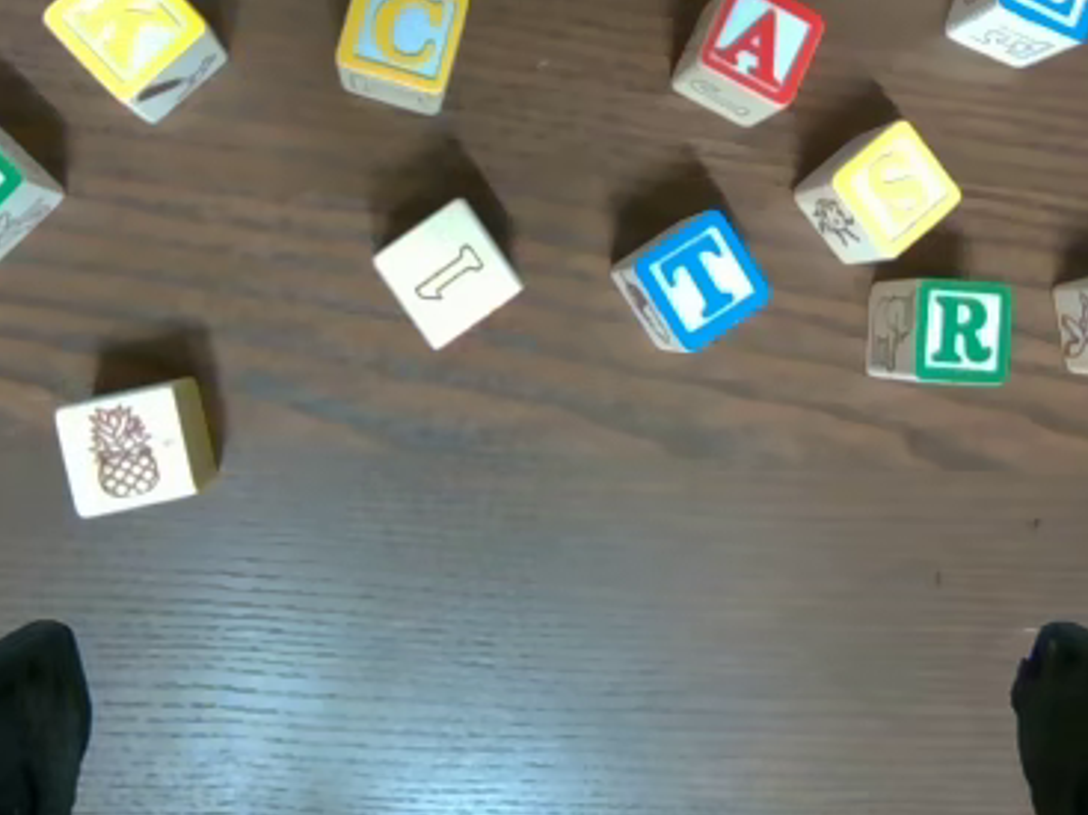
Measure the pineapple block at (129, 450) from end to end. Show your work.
Physical span ≈ 3.6 cm
Edges: (67, 464), (209, 433)
Span in pixels = √((209 − 67)² + (464 − 433)²) = 145 px
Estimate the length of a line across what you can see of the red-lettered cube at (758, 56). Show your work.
Physical span ≈ 3.3 cm
Edges: (697, 26), (803, 79)
Span in pixels = √((803 − 697)² + (79 − 26)²) = 119 px
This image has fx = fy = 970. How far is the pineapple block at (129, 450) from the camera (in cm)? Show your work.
Depth = focal length × physical span ÷ span in pixels = 970 × 3.6 ÷ 145 = 24.1 cm
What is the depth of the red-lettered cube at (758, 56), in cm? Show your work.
Depth = focal length × physical span ÷ span in pixels = 970 × 3.3 ÷ 119 = 26.9 cm
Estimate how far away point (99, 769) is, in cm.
27.8
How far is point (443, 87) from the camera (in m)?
0.260
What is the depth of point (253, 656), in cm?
28.3
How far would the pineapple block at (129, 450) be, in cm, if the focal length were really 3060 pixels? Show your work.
Depth = focal length × physical span ÷ span in pixels = 3060 × 3.6 ÷ 145 = 76.0 cm
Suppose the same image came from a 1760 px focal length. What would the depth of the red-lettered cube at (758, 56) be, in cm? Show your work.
Depth = focal length × physical span ÷ span in pixels = 1760 × 3.3 ÷ 119 = 48.8 cm
